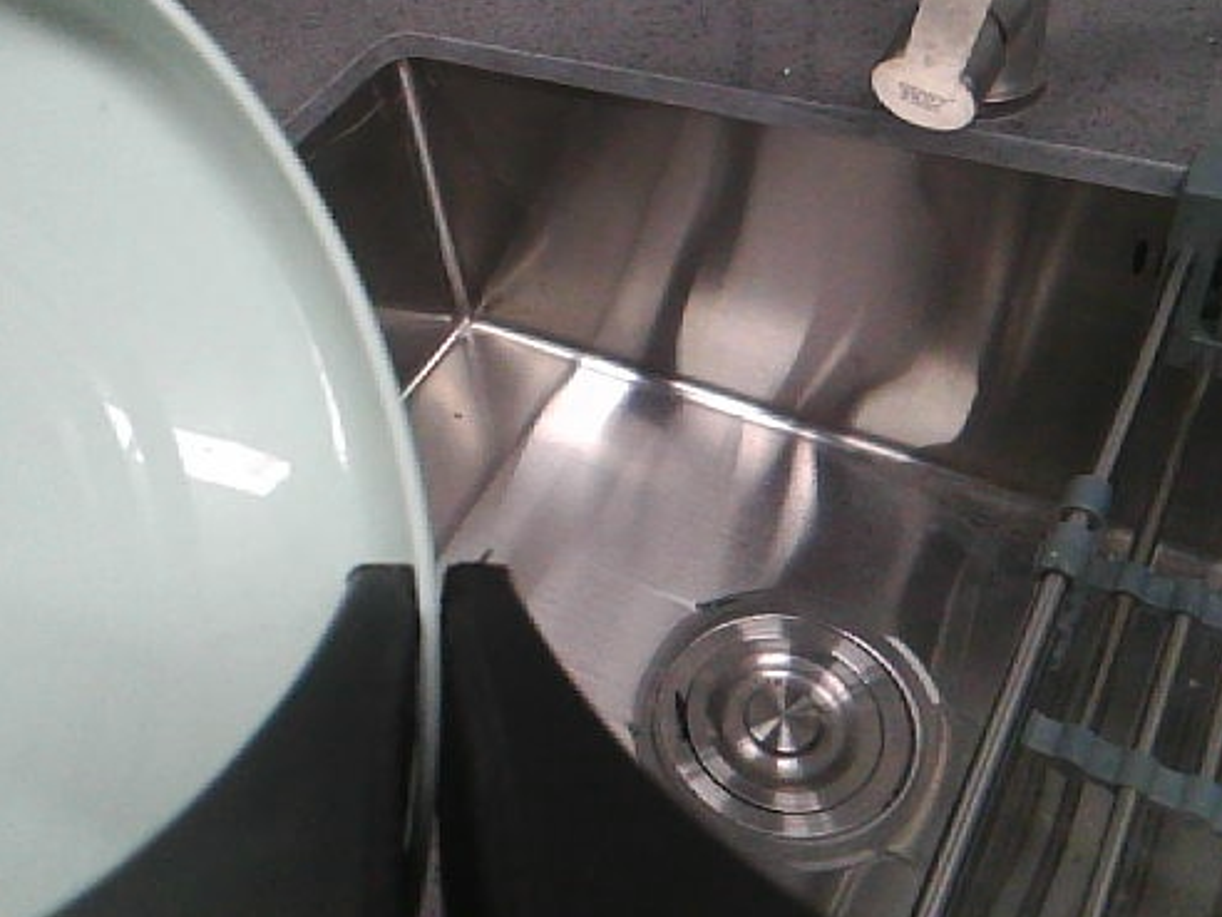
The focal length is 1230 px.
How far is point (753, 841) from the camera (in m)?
0.531
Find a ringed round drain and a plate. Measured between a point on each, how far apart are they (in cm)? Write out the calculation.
Ringed round drain: at (778, 721), depth: about 56.5 cm
Plate: at (28, 453), depth: about 15.1 cm
Gap in the image plane: about 26.1 cm
Depth gap = 56.5 - 15.1 = 41.4 cm
Distance = sqrt(gap in the image plane^2 + depth gap^2) = sqrt(26.1^2 + 41.4^2) = 48.9 cm
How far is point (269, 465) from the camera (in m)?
0.145
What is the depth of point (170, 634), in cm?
14.5
